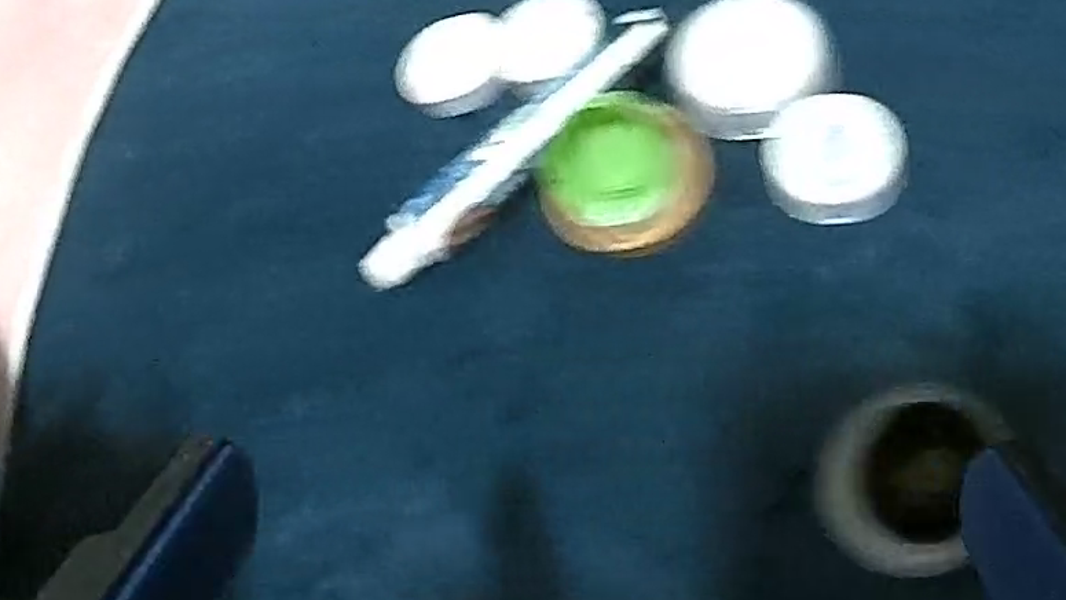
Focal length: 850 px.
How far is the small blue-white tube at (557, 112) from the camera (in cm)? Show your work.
Real span ≈ 11.0 cm
Opposite edges: (366, 283), (665, 17)
Span in the image = √((665 − 366)² + (283 − 17)²) = 400 px
Distance from the camera = focal length × real span / span in the image = 850 × 11.0 / 400 = 23.4 cm
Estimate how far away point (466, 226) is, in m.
0.23
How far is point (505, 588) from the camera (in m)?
0.19
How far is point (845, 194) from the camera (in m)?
0.19
